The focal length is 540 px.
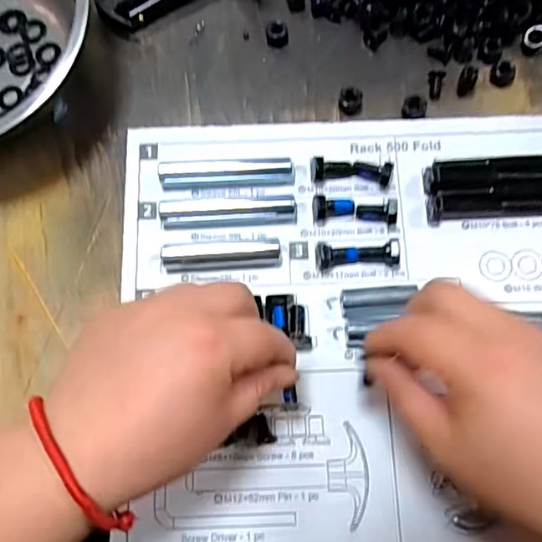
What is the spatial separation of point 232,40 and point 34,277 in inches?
8.68

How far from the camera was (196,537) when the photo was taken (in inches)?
12.09

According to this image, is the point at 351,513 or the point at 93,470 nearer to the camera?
the point at 93,470

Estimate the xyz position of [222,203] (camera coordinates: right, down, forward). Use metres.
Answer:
(-0.032, -0.045, 0.362)

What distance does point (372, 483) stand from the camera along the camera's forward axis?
0.314m

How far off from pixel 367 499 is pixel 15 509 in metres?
0.191

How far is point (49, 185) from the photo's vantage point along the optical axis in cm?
37.3

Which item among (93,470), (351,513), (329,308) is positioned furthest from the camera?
(329,308)

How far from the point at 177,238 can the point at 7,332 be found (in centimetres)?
12.4

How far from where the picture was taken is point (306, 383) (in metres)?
0.330

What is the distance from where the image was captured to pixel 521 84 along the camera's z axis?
15.12 inches

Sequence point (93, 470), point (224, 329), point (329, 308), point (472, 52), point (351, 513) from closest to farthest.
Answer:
1. point (93, 470)
2. point (224, 329)
3. point (351, 513)
4. point (329, 308)
5. point (472, 52)

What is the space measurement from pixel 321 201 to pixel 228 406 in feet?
0.508

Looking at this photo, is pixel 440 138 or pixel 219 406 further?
pixel 440 138

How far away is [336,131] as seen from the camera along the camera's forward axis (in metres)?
0.374

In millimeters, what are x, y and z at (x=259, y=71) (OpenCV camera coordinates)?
(-8, -145, 391)

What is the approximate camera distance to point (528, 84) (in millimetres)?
384

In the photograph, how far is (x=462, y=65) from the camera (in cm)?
38.6

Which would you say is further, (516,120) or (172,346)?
(516,120)

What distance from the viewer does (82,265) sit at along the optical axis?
356 millimetres

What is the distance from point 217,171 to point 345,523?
0.770 feet

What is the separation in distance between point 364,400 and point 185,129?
0.218 m

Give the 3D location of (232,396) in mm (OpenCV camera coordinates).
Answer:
(-18, 57, 245)
